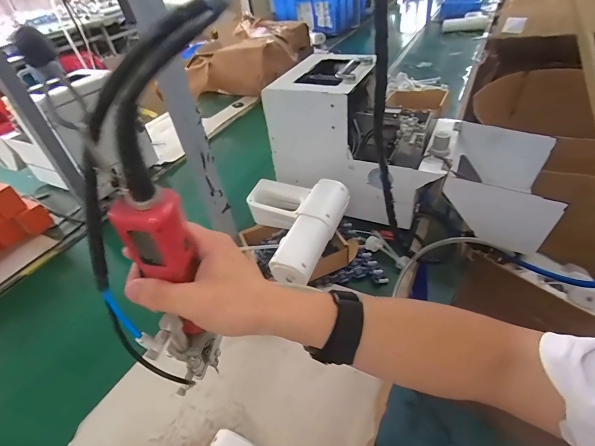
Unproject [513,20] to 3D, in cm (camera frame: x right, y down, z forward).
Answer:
(115.4, -108.0, 176.6)

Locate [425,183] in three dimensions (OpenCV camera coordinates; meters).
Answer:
(0.229, -0.071, 0.590)

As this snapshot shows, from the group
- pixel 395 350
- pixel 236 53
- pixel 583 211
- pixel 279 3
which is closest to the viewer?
pixel 395 350

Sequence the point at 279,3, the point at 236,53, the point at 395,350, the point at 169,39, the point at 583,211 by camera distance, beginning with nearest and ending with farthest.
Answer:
the point at 169,39
the point at 395,350
the point at 583,211
the point at 236,53
the point at 279,3

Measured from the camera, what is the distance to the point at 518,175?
0.740 m

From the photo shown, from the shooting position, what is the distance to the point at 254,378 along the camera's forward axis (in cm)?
47.9

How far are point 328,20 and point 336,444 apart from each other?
7.077ft

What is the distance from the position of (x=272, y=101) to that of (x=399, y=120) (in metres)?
0.242

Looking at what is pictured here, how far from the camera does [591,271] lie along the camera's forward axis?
106.4cm

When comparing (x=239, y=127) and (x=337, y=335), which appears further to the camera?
(x=239, y=127)

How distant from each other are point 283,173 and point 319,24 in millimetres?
1706

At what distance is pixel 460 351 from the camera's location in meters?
0.282

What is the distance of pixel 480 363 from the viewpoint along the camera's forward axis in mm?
280

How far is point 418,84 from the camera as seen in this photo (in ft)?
4.145

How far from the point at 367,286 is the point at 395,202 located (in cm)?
17.5

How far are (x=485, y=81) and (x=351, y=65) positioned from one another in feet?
6.600

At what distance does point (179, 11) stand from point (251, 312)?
20.2cm

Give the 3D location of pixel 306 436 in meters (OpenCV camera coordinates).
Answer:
(0.012, 0.279, 0.434)

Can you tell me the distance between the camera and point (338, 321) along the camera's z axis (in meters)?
0.295

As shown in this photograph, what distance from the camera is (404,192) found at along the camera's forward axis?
24.34 inches

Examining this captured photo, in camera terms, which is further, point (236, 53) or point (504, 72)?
point (504, 72)

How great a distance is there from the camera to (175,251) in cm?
23.3

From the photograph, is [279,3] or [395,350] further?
[279,3]
